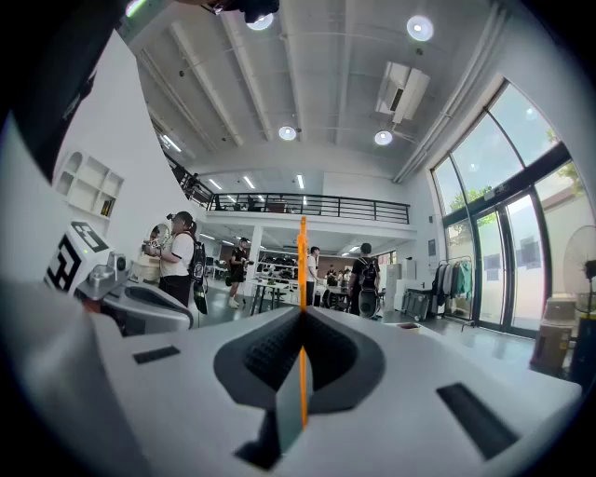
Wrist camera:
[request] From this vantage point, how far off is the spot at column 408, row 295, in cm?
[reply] 355.2
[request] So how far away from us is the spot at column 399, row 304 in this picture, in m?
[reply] 3.872
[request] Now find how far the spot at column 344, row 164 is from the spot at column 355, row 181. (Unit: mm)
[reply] 863
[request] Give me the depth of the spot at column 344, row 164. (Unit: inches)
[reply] 207.7
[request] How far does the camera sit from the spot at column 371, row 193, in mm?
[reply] 4960
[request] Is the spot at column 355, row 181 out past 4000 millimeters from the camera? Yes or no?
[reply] yes
